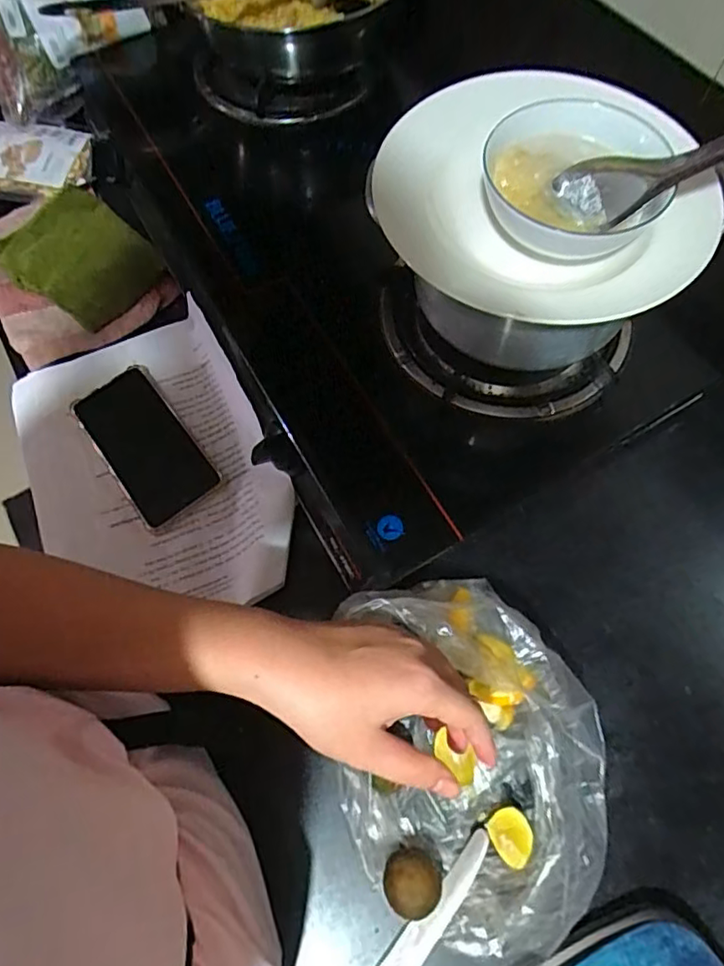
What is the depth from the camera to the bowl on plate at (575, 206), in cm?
35.1
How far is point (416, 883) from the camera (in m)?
0.364
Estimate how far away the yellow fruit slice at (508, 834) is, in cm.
40.2
